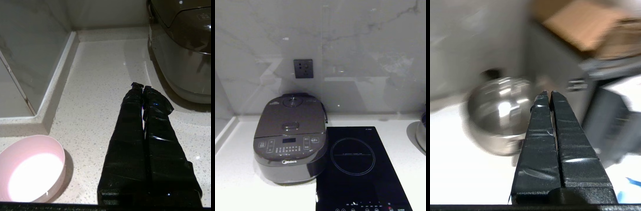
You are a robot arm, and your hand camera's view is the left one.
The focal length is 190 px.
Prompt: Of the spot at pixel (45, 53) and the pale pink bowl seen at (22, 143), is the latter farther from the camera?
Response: no

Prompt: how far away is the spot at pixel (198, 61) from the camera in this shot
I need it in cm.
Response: approx. 30.9 cm

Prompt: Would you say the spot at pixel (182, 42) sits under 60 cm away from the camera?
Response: yes

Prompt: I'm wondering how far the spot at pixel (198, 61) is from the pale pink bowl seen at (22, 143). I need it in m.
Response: approx. 0.328 m

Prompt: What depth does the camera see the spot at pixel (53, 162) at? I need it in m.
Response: approx. 0.339 m

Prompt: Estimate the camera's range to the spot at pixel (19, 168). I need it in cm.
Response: approx. 34.1 cm

